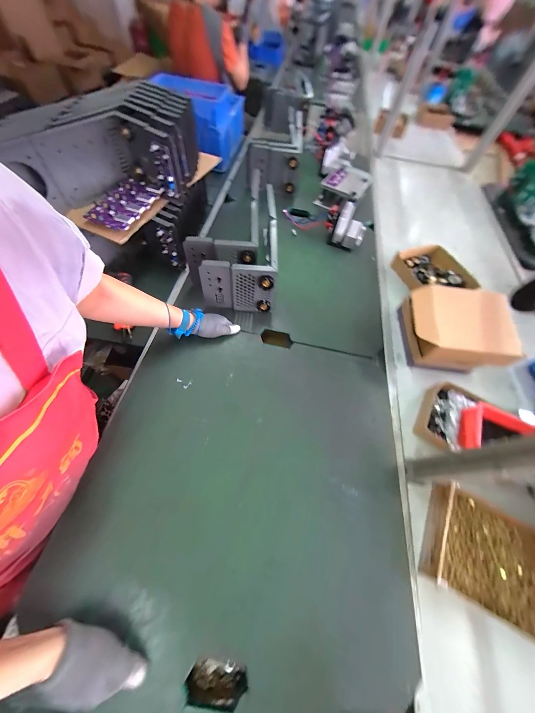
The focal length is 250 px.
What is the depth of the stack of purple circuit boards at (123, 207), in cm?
67.2
